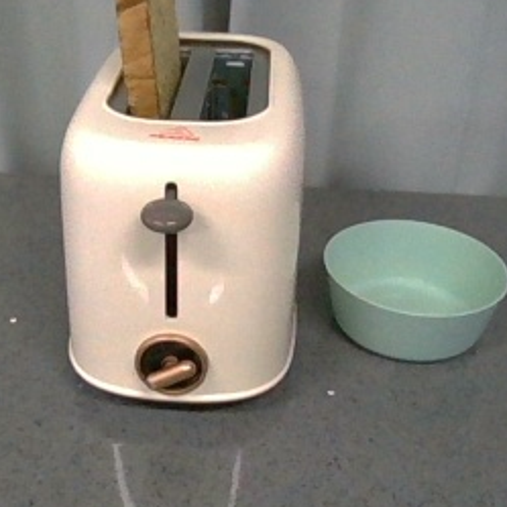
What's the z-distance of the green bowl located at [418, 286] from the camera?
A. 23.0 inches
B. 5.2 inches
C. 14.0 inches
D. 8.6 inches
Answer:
A.
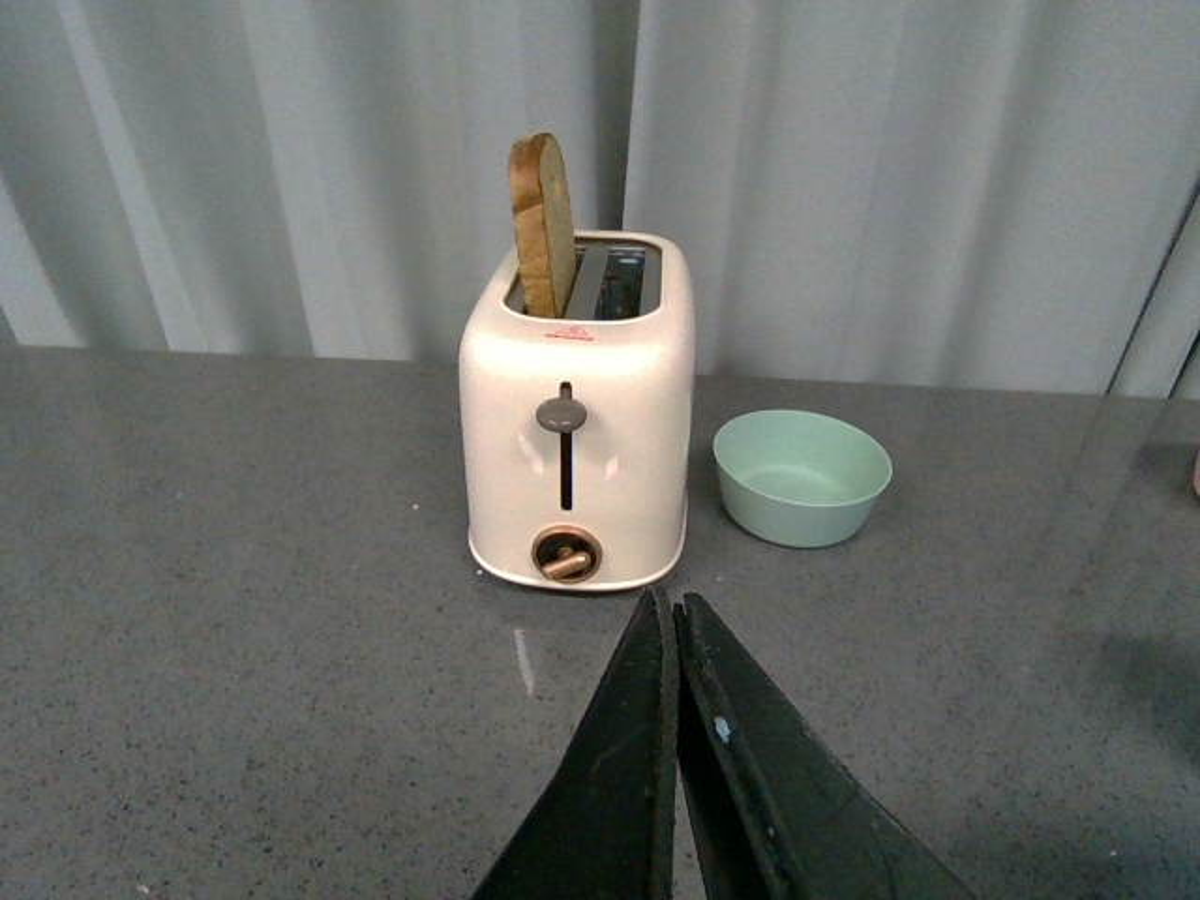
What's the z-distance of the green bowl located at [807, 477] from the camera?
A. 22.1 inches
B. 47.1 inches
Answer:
A.
